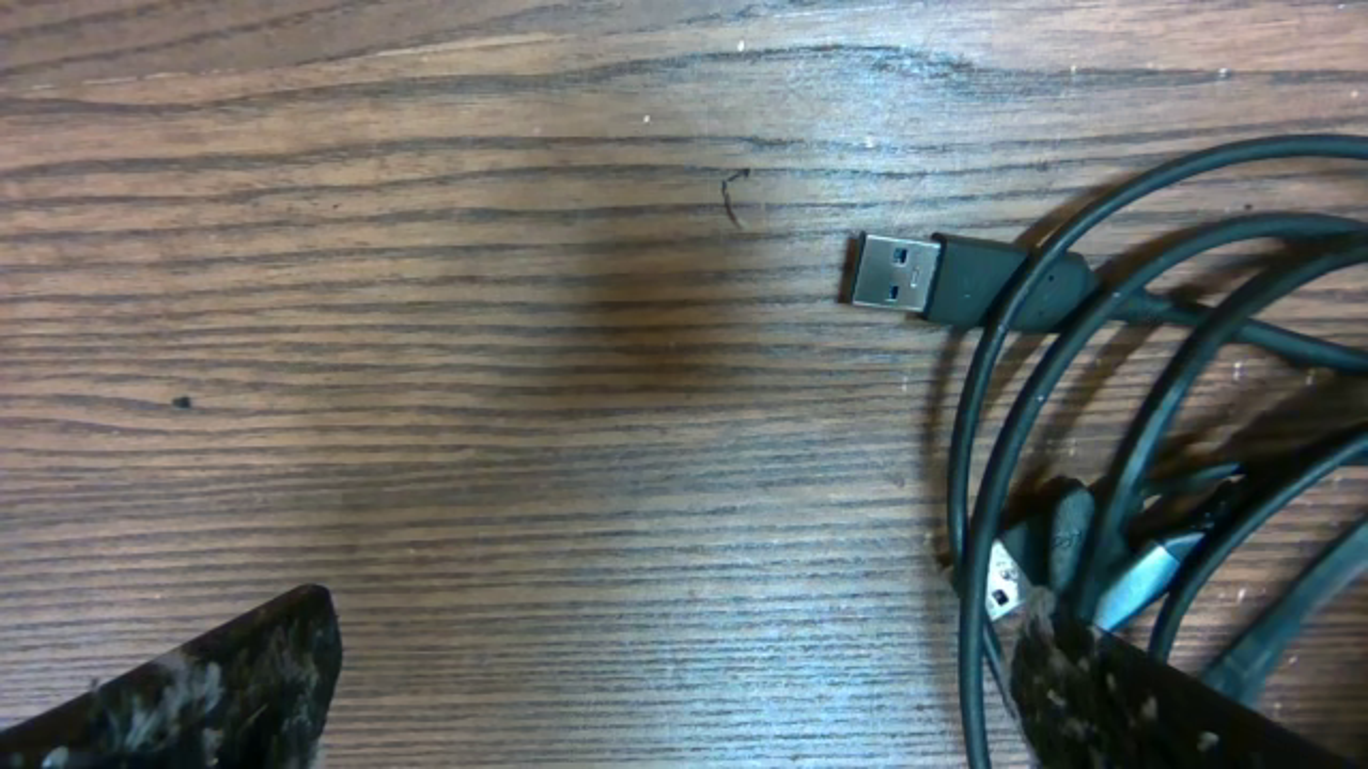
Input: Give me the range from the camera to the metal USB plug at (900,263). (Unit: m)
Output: 0.118
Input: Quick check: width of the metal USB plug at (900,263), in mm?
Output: 12
